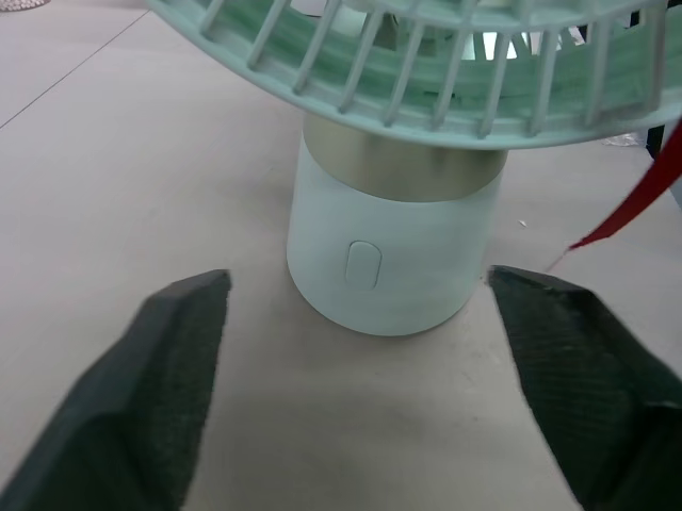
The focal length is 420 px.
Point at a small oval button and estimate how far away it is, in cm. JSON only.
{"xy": [362, 265], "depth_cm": 13.3}
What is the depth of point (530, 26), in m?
0.068
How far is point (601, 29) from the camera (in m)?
0.069
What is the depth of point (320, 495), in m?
0.114
